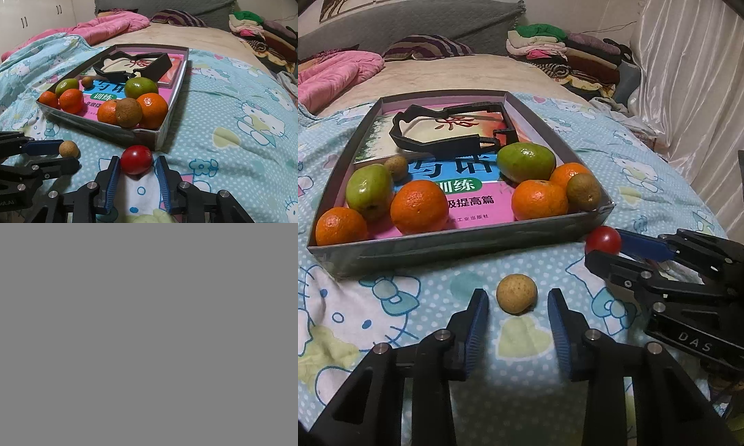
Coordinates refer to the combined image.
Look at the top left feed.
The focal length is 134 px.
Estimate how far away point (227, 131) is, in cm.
13.1
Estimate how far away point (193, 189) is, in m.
0.072
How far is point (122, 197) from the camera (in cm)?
10.3
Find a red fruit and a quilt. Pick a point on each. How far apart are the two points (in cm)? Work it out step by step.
Red fruit: at (136, 160), depth ≈ 10.7 cm
Quilt: at (228, 150), depth ≈ 11.5 cm
Gap across the image ≈ 9.6 cm
Depth gap = 11.5 - 10.7 = 0.8 cm
Total distance = sqrt(gap across the image^2 + depth gap^2) = sqrt(9.6^2 + 0.8^2) = 9.6 cm
